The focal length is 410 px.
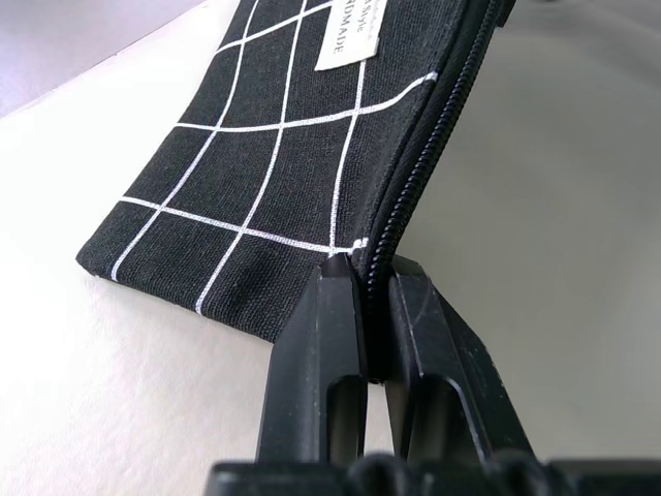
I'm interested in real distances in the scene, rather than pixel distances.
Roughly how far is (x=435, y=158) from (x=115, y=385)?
124 millimetres

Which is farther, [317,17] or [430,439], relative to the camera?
[317,17]

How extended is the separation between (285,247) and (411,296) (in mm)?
58

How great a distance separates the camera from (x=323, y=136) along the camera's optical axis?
0.131 m

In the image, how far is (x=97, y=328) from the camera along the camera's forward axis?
0.474 ft

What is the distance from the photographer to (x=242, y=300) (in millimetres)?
122

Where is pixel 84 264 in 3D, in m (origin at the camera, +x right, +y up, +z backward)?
(-0.095, -0.006, -0.156)

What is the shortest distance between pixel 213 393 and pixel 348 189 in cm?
7.7

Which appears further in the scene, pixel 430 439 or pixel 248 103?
pixel 248 103

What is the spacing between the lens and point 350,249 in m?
0.100

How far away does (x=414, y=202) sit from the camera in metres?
0.080

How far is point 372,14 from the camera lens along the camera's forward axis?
0.130 metres

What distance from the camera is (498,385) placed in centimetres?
6.1

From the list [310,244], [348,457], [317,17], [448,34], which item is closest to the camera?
[348,457]

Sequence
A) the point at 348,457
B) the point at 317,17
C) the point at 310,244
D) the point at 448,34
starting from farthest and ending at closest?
the point at 317,17 > the point at 310,244 > the point at 448,34 > the point at 348,457

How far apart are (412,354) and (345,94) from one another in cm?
9.4

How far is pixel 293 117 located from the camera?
145 mm

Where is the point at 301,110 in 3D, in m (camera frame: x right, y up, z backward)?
(-0.010, 0.049, -0.143)

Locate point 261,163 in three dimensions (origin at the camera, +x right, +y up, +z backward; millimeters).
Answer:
(-25, 31, -146)

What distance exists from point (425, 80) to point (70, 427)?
0.145 meters

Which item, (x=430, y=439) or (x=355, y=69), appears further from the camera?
(x=355, y=69)

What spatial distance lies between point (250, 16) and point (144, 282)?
0.134 m

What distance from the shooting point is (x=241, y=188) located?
0.478 feet
